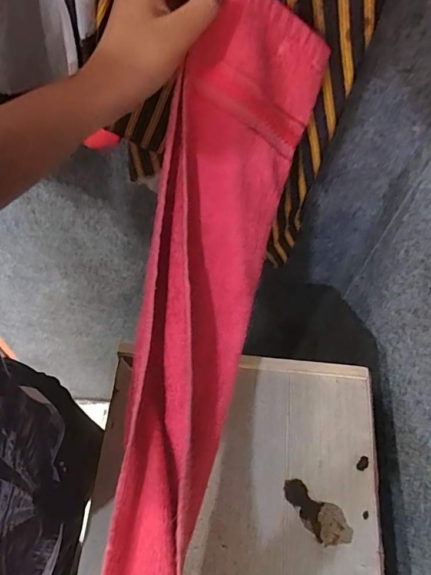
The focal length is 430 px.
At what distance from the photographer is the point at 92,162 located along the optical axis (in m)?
0.580

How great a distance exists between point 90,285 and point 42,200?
0.696 ft

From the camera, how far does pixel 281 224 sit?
55.3cm

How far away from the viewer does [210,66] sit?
1.129ft

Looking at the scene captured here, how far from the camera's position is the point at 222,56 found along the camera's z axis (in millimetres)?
339

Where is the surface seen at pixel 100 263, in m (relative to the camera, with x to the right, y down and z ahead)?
(-0.212, -0.027, 0.761)

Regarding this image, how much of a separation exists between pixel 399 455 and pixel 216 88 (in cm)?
41.0

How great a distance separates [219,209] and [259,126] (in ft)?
0.220

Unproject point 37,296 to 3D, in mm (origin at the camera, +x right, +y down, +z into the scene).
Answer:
(-368, 32, 845)

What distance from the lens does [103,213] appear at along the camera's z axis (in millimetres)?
668

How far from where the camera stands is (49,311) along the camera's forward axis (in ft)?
2.925

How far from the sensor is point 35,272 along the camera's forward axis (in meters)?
0.786

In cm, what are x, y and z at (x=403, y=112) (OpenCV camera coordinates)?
(19.6, -17.5, 54.4)

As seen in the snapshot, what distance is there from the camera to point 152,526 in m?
0.311

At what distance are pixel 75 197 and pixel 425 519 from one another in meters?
0.592

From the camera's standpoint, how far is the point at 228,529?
402 millimetres

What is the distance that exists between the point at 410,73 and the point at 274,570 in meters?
0.515
